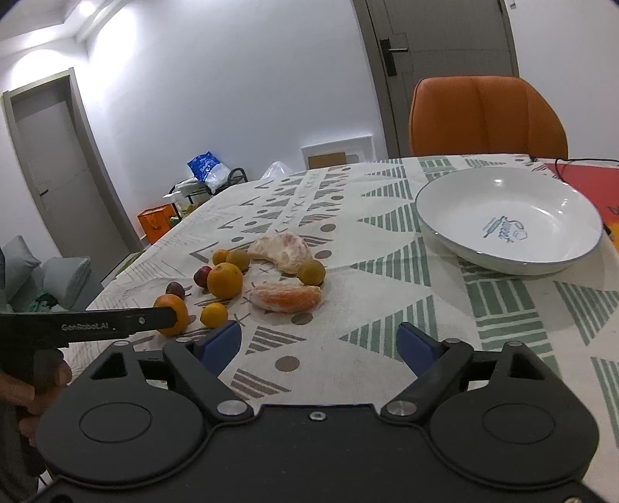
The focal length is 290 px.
the depth at the peeled segment seen at (286,296)?
Answer:
9.7 in
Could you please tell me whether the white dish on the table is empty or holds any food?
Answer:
The white dish is empty, with only a printed design visible on its inside.
i need the depth for the white bowl seen at (506,217)
Answer:
10.9 in
Please tell me the depth of the surface at (202,84) as seen from the camera.
Answer:
65.4 in
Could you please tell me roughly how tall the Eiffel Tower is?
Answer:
The Eiffel Tower is about 330 metres tall.
I want to know how far the surface at (138,366) is from the camera.
Answer:
2.7 in
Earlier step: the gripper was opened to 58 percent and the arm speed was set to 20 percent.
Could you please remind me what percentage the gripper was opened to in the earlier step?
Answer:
58 percent
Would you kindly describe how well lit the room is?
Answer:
The room is brightly lit, with light reflecting off the pale walls.
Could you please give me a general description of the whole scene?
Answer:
A black gripper reaches toward a table covered with a patterned cloth, where small round fruits and peeled citrus pieces sit near a white dish. A brown chair stands behind the table, and the room has pale walls and grey doors. Part of a hand is visible at the left edge, beside a black device.
